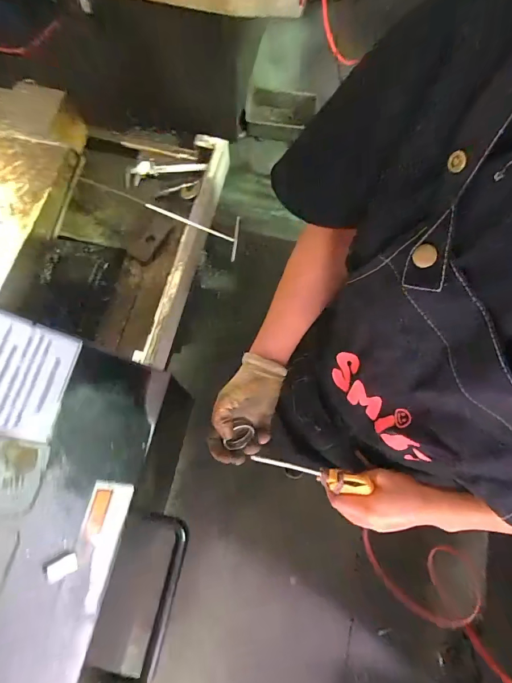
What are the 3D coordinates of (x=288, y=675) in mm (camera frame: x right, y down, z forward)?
(111, 1150, 1252)

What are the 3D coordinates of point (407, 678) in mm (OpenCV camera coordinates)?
(513, 1140, 1228)

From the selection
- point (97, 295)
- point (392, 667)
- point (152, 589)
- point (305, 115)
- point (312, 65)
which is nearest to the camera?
point (152, 589)

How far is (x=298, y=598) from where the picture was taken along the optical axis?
1302 millimetres

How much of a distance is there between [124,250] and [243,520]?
106.7 cm

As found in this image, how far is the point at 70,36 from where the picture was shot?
1.471 meters

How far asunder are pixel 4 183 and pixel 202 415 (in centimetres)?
105.1

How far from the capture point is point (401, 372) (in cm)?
34.0

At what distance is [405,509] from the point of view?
17.12 inches

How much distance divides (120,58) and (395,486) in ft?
6.824

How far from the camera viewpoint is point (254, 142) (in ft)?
5.592

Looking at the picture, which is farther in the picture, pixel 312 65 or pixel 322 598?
pixel 312 65

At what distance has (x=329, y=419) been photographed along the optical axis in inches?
21.22

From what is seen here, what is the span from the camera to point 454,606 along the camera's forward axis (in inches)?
40.93

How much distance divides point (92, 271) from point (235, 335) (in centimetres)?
73.7

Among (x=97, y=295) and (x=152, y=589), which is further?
(x=97, y=295)

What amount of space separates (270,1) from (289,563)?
1871mm

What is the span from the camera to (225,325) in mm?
1530

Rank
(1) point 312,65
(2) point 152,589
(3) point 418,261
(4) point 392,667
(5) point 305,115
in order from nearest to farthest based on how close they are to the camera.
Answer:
(3) point 418,261, (2) point 152,589, (4) point 392,667, (5) point 305,115, (1) point 312,65

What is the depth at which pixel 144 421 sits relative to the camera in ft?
1.259

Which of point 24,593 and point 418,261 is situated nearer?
point 418,261

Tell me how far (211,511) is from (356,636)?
655mm

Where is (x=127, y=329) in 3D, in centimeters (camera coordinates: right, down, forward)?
(-30.2, -2.9, 85.5)
